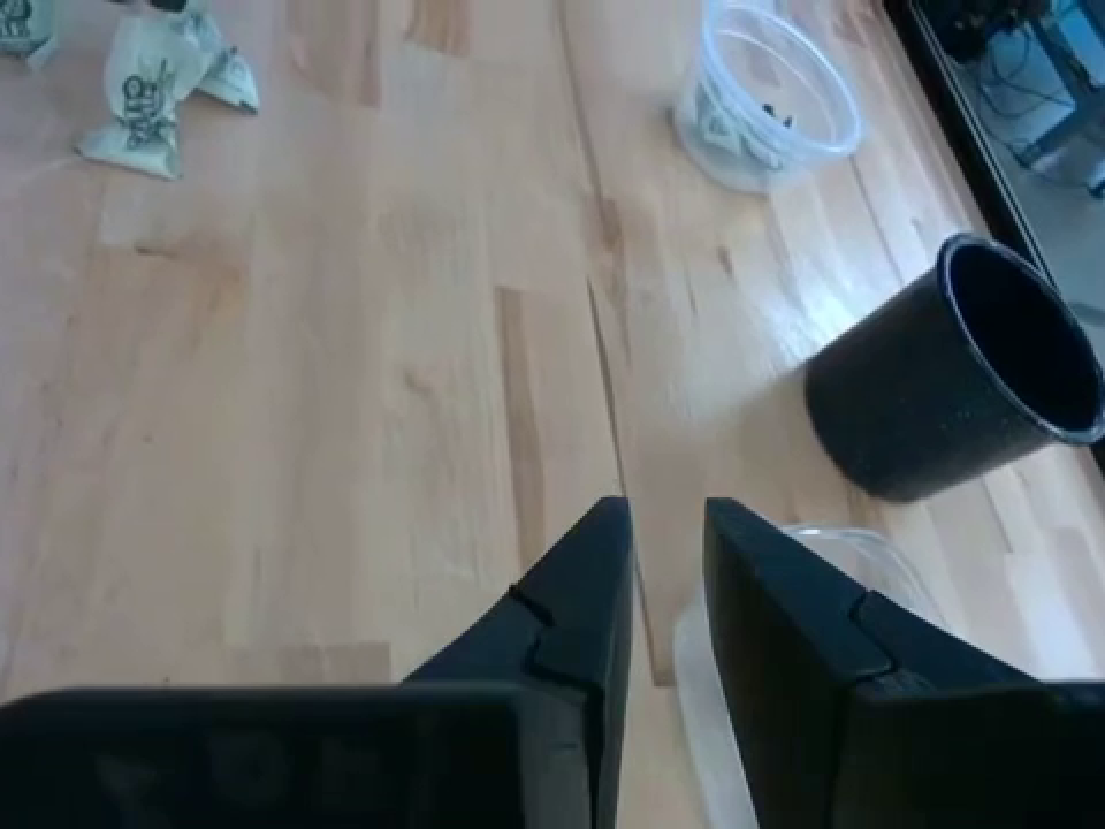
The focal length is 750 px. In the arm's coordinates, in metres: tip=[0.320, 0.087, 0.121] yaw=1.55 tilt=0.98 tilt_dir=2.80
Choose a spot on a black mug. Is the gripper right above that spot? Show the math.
Black mug: at (956, 383)
Spot straight below the gripper: (444, 702)
Offset right in the picture ≈ 0.171 m
Offset up in the picture ≈ 0.122 m
Picture right, in the arm's axes = (cos(yaw), sin(yaw)) = (cos(1.55), sin(1.55)) = (0.021, 1.000)
Picture up, in the arm's axes = (-sin(yaw), cos(yaw)) = (-1.000, 0.021)
Move = offset right · picture right + offset up · picture up = 0.171 · (0.021, 1.000) + 0.122 · (-1.000, 0.021) = (-0.118, 0.174) m
New position = tip + move = (0.320, 0.087) + (-0.118, 0.174) = (0.202, 0.261) m
Distance to move = √((-0.118)² + 0.174²) = 0.210 m
Lined up (within 0.02 m)? 0.210 ≥ 0.02, so no
